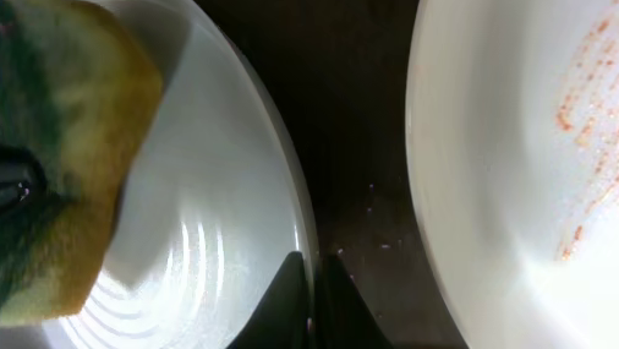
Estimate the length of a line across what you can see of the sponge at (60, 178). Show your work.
Real size ≈ 10.0 cm
Endpoints: (52, 318), (71, 0)
Size in pixels = √((71 - 52)² + (318 - 0)²) = 319 px
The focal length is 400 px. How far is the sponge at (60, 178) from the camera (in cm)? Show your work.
Distance = focal length · real size / size in pixels = 400 · 10.0 / 319 = 12.5 cm
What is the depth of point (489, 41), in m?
0.074
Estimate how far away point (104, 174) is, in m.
0.122
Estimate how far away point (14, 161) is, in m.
0.113
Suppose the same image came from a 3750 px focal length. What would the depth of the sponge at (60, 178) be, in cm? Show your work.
Distance = focal length · real size / size in pixels = 3750 · 10.0 / 319 = 117.6 cm
